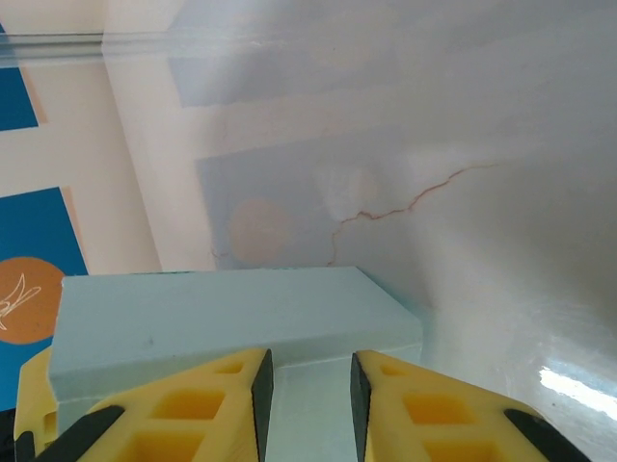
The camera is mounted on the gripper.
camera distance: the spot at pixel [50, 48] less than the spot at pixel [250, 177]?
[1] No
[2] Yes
[1]

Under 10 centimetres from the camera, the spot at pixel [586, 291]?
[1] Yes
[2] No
[1]

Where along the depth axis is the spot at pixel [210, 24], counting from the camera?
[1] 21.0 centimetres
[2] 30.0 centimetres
[1]

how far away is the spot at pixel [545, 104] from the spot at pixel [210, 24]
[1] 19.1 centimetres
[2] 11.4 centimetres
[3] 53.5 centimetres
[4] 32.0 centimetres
[1]

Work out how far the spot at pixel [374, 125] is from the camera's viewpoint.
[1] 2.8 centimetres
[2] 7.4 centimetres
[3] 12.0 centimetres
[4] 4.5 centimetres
[3]

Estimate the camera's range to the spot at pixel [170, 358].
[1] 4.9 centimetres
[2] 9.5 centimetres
[2]

